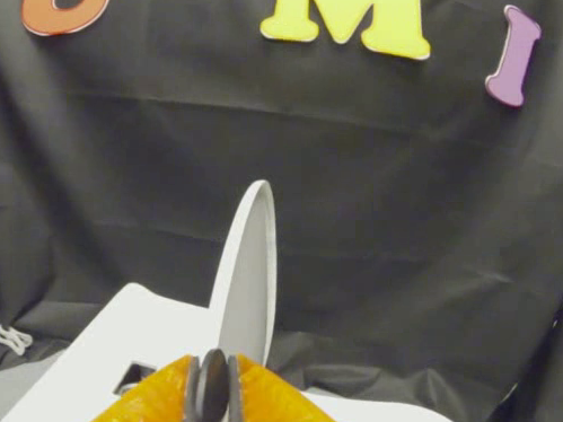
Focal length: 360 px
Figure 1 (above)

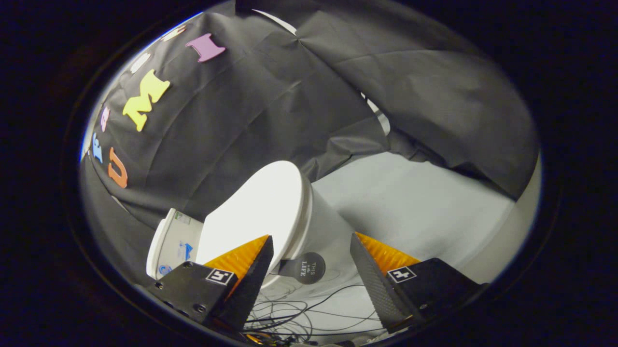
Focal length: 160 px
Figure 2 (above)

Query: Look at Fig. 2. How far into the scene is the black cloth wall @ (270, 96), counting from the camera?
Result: 74.7 centimeters
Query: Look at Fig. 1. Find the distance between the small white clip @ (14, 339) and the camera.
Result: 99.4 centimeters
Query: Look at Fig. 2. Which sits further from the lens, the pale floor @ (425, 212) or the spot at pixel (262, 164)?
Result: the spot at pixel (262, 164)
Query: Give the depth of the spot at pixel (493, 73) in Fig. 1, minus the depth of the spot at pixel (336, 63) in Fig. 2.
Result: 26.4 centimeters
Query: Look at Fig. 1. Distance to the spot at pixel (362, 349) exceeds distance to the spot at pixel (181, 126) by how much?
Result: 28.2 centimeters
